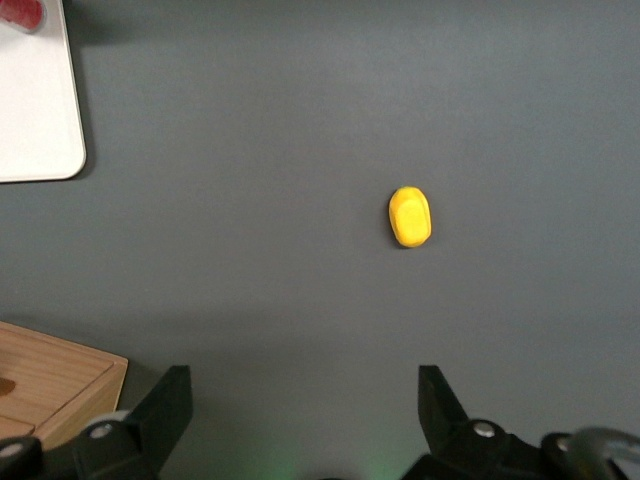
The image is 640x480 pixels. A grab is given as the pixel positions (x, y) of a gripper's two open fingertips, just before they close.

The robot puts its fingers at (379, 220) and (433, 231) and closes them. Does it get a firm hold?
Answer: Yes

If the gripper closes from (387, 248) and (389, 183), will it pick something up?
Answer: No

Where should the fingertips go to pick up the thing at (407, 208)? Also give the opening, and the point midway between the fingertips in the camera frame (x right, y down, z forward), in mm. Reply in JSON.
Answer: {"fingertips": [[381, 223], [432, 208]], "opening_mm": 72, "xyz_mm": [113, -34, 529]}

